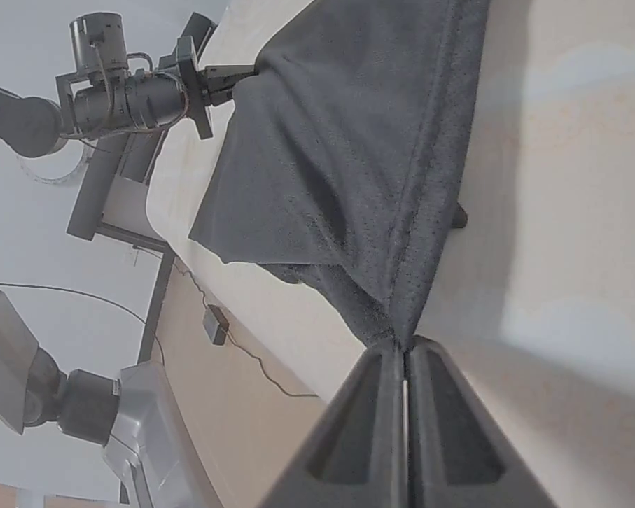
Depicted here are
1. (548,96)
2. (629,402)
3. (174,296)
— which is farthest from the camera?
(174,296)

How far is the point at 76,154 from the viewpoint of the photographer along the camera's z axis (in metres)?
2.163

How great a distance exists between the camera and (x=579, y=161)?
3.07 inches

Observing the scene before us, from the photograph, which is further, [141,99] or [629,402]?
[141,99]

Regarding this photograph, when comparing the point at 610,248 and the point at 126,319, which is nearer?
the point at 610,248

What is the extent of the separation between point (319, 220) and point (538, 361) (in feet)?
0.324

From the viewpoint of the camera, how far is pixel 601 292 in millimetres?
70

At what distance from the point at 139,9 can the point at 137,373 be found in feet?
8.133

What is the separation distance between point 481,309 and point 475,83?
0.244ft

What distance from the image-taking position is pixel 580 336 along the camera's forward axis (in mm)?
74

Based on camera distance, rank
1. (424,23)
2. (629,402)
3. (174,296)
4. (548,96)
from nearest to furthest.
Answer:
(629,402), (548,96), (424,23), (174,296)

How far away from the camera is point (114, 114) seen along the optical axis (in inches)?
12.82

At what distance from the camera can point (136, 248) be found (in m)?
2.464

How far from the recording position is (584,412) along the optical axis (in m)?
0.071

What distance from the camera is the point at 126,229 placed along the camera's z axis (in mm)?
2367

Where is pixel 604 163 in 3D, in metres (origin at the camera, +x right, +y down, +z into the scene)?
(0.073, -0.020, 0.072)

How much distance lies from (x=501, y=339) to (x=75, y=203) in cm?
254.4

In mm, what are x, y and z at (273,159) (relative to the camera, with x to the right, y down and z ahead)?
(-26, -51, 200)

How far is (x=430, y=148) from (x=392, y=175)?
0.065 feet

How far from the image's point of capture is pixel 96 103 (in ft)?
1.045

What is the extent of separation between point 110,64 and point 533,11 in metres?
0.371

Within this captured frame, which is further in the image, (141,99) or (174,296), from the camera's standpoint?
(174,296)

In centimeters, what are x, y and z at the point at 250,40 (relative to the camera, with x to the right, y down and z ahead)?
(-11.1, -30.8, 48.1)
